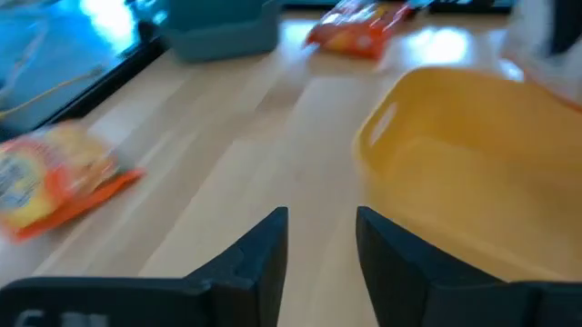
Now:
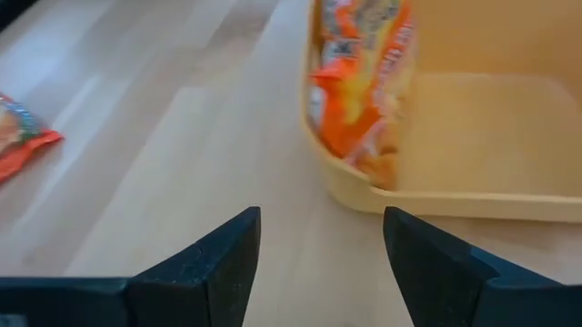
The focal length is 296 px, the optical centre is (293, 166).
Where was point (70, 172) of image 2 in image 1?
[148, 199]
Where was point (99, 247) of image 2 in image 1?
[168, 253]
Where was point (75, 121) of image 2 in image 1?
[153, 163]
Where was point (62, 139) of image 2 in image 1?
[143, 176]
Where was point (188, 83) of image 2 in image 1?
[239, 138]
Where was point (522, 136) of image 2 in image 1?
[502, 180]
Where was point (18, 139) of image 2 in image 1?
[115, 174]
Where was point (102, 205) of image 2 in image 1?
[171, 223]
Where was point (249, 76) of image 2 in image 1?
[285, 134]
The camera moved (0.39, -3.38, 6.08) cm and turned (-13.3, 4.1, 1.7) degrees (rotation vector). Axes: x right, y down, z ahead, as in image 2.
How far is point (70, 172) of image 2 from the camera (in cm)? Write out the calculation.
In image 1: (148, 199)
Lens distortion: small
With the camera's turn undone = (148, 199) rotated by (13.3, -4.1, -1.7) degrees = (121, 135)
Shift in x = 121 − 70 = 51 px
Pixels from centre = 121 − 293 = -172 px
Depth = (focal length × move right − pixels from centre × move ahead) / shift = (296 × 0.39 − (-172) × 6.08) / 51 = (115.44 − (-1045.76)) / 51 = 1161.2 / 51 = 22.8 cm
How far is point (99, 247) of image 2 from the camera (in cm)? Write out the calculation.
In image 1: (168, 253)
Lens distortion: small
With the camera's turn undone = (168, 253) rotated by (13.3, -4.1, -1.7) degrees = (150, 187)
Shift in y = 187 − 247 = -60 px
Pixels from centre = 187 − 166 = 21 px
Depth = (focal length × move down − pixels from centre × move ahead) / shift = (296 × (-3.38) − 21 × 6.08) / (-60) = (-1000.48 − 127.68) / (-60) = -1128.16 / (-60) = 18.8 cm
